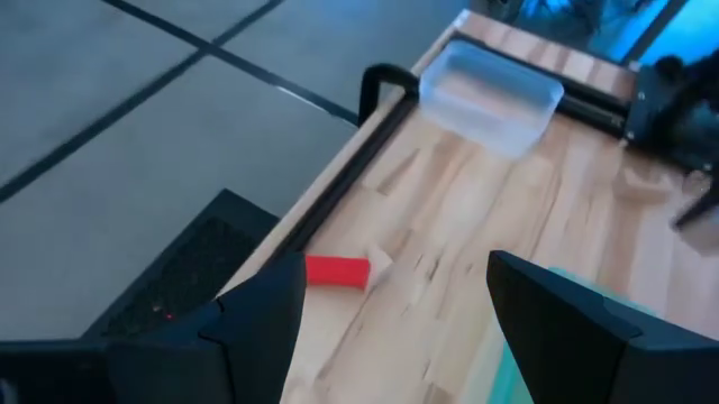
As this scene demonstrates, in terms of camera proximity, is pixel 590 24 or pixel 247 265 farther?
pixel 590 24

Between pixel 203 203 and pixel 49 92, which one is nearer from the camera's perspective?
pixel 203 203

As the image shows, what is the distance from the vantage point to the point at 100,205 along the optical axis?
1425 millimetres

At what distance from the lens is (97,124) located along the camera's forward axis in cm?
165.1

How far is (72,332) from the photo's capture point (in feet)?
3.85

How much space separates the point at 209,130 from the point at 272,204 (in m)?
0.52

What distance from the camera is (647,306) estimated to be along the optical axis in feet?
1.40

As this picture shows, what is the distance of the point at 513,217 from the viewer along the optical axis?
0.48m

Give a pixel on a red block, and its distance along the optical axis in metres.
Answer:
(336, 271), 0.394 metres

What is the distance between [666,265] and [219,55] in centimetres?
208.7

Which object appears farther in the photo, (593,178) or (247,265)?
(593,178)

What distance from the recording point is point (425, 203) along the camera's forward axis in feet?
1.59

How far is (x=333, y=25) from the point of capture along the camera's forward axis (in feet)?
7.08

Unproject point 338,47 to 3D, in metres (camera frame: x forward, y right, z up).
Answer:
(2.037, -0.137, 0.889)

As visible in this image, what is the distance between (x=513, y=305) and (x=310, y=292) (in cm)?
34.3

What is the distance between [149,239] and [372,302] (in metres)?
1.25

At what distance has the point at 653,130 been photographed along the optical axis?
1.802 ft

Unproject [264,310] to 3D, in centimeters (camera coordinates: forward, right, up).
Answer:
(7.4, -2.0, -2.1)
